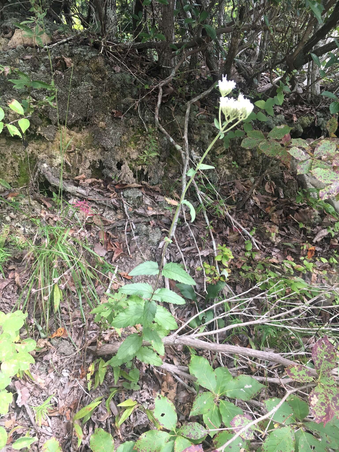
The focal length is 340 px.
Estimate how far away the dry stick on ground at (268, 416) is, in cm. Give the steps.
Endpoints: (216, 451), (314, 381)
Actual size ≈ 19.4 cm
Size in pixels = sqrt((314 - 216)^2 + (451 - 381)^2) = 120 px
Depth = focal length * actual size / size in pixels = 340 * 19.4 / 120 = 55.0 cm
